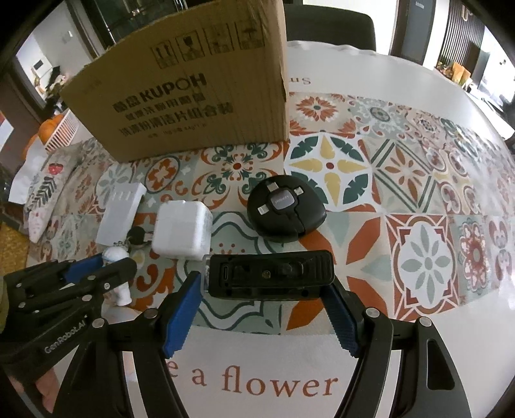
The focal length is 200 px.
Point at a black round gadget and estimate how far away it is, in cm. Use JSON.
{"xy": [285, 209], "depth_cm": 13.8}
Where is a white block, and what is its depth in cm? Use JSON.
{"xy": [183, 224], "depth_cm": 14.2}
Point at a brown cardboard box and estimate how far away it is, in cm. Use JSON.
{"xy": [201, 77], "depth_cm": 11.9}
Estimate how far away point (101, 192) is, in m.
0.214
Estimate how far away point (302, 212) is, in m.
0.137
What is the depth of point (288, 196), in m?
0.142
